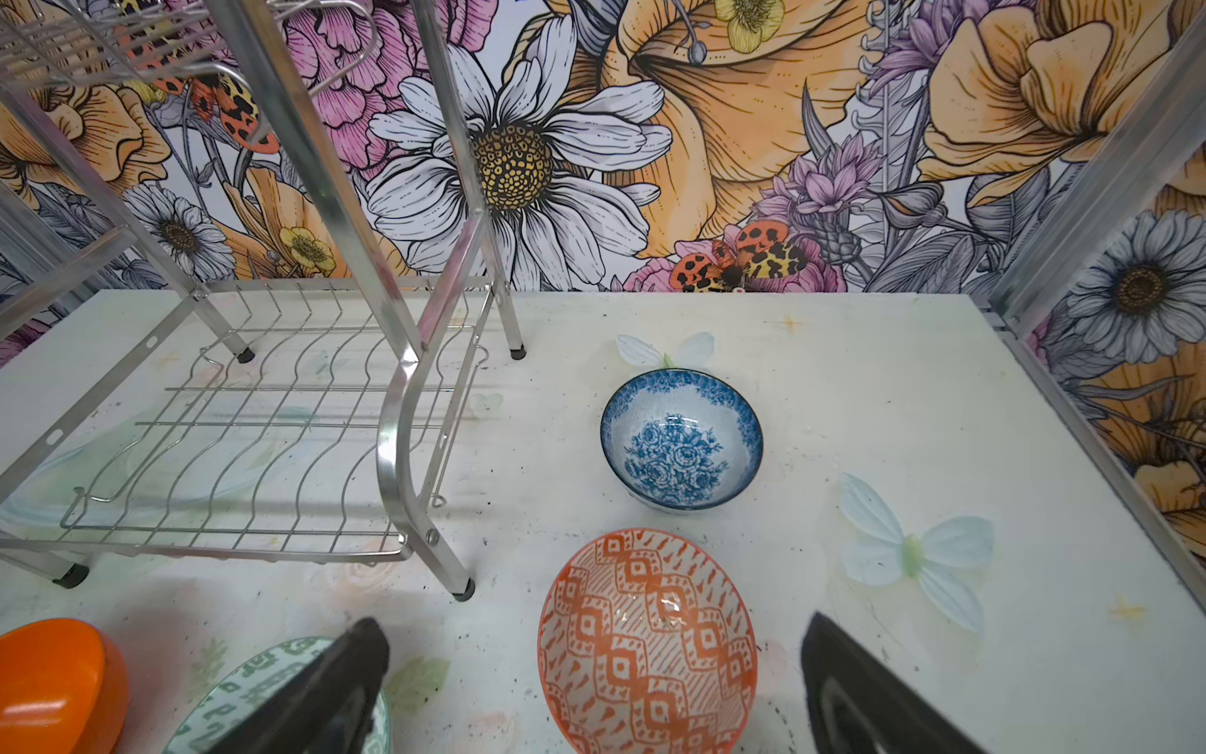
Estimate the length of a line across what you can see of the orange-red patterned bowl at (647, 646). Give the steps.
Real size ≈ 11.8 cm
Edge pixels: (537, 641), (754, 641)
Size in the image = 754 - 537 = 217 px
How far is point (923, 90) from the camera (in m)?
0.364
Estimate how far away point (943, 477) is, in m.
0.339
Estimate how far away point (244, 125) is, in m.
0.437
